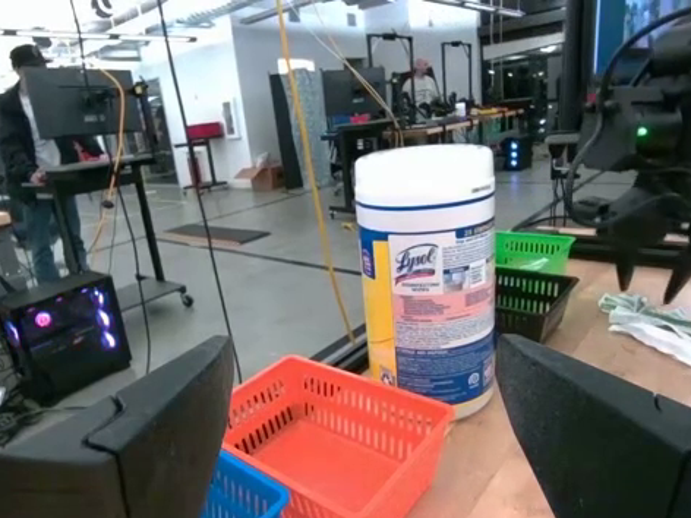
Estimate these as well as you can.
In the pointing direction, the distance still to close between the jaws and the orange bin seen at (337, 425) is 21.6 centimetres.
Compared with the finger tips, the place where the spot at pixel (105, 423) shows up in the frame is lower.
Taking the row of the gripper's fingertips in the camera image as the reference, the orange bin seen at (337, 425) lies below it.
